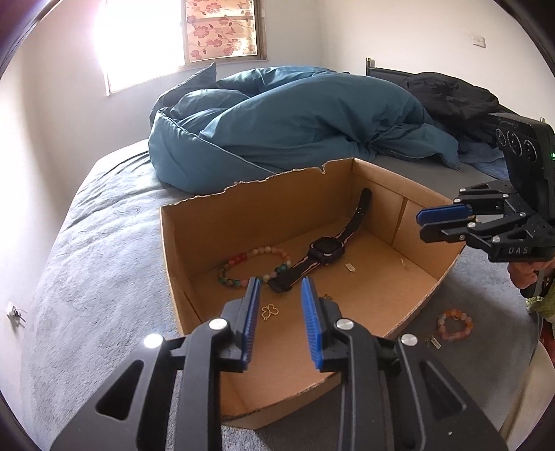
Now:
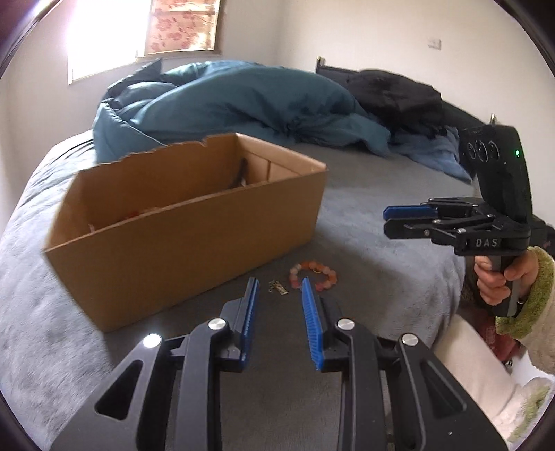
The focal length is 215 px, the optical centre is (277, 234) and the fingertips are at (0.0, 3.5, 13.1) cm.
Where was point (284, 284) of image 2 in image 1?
[437, 338]
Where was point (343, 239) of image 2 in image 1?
[466, 279]
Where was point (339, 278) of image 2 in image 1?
[474, 323]
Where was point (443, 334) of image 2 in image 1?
[527, 371]
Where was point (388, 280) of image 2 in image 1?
[505, 321]
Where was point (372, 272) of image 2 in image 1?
[493, 313]
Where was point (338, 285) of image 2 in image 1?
[475, 331]
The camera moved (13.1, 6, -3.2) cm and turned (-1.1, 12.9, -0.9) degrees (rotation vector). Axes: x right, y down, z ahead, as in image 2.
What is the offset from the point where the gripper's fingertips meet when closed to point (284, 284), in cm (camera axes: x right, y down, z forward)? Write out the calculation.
Match in image 1: (437, 338)
Lens distortion: too large to triangulate
Estimated depth ~ 24.5 cm
Right of the camera = (x - centre x) * depth / focal length = (284 - 277) * 24.5 / 215 = 0.8 cm
Down from the camera = (y - centre y) * depth / focal length = (284 - 234) * 24.5 / 215 = 5.7 cm
Offset = (right, down, depth) - fingertips = (0.8, 5.7, 24.5) - (0.0, 3.5, 13.1) = (0.8, 2.2, 11.4) cm
Between the fingers? no
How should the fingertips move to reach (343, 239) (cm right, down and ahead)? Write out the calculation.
Match in image 1: (466, 279)
Lens distortion: too large to triangulate
Estimated depth ~ 32.3 cm
Right of the camera ~ 10.2 cm
Down from the camera ~ 0.8 cm
Offset = (right, down, depth) - fingertips = (10.2, 0.8, 32.3) - (0.0, 3.5, 13.1) = (10.2, -2.7, 19.2) cm
Between the fingers? no
